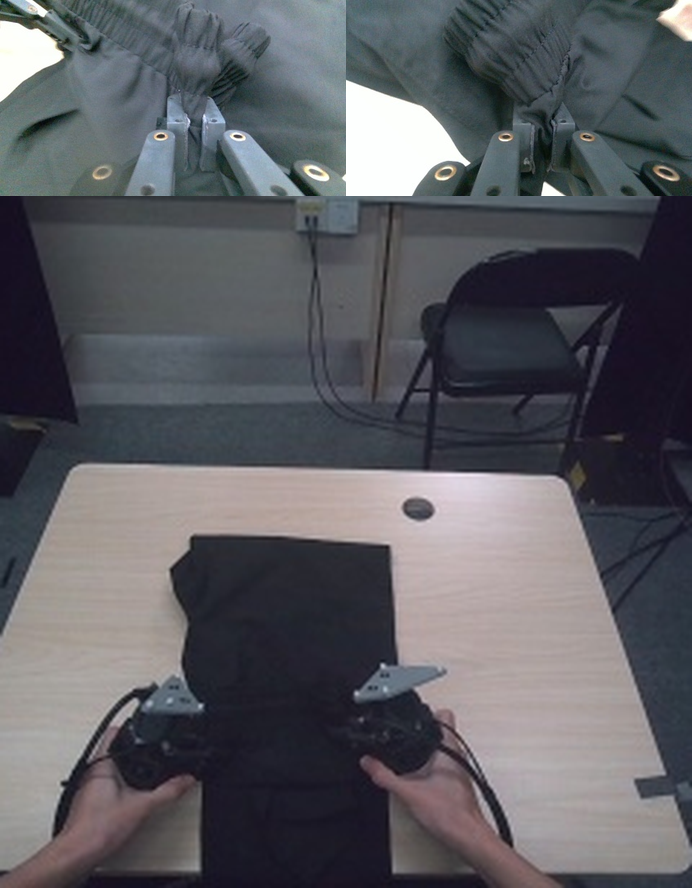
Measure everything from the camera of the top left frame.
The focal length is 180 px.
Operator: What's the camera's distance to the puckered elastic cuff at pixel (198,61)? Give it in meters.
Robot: It's roughly 0.085 meters from the lens.
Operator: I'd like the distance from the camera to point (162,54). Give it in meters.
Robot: Point (162,54) sits about 0.138 meters away.
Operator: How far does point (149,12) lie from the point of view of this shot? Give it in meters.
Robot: Estimated at 0.134 meters.
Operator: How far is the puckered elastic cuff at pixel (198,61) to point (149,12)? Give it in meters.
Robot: Roughly 0.075 meters in a straight line.
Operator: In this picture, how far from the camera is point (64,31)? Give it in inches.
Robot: 5.7 inches from the camera.
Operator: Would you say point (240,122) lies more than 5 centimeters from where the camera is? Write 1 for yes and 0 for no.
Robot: 1
